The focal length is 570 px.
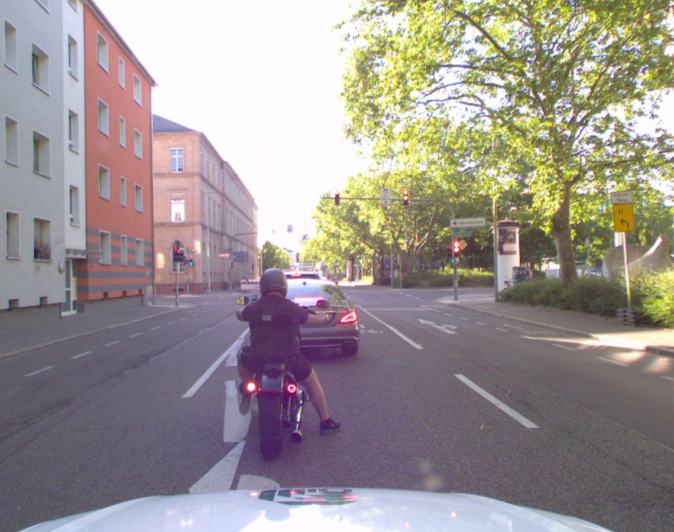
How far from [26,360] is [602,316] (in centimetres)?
1560

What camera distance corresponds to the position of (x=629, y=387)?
7886 mm

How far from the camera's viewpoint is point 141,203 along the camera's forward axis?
29.3m

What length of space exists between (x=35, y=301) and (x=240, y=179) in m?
54.9

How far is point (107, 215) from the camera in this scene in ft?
78.8

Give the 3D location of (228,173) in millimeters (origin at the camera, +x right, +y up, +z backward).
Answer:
(-12556, 10315, -64270)

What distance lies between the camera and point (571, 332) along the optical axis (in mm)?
15230

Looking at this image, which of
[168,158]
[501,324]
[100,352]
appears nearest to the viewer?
[100,352]

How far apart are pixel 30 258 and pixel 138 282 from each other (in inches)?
439

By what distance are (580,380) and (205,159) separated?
153 ft

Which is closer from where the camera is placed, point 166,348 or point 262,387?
point 262,387

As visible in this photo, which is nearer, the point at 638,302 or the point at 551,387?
the point at 551,387

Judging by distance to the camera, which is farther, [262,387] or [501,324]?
[501,324]

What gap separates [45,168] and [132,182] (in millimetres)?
8942

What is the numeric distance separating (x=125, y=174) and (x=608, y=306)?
68.3 ft

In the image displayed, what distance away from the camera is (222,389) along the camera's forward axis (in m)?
7.56

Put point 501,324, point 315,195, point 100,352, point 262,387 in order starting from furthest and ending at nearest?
1. point 315,195
2. point 501,324
3. point 100,352
4. point 262,387

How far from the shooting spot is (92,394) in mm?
7586

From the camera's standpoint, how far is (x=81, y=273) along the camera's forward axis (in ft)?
71.0

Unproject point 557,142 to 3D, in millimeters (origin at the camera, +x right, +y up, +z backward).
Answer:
(6651, 3732, -18168)

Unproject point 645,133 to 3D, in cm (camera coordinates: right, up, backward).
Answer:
(1089, 467, -2141)

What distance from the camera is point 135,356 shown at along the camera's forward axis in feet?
36.7

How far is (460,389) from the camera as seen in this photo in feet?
24.9
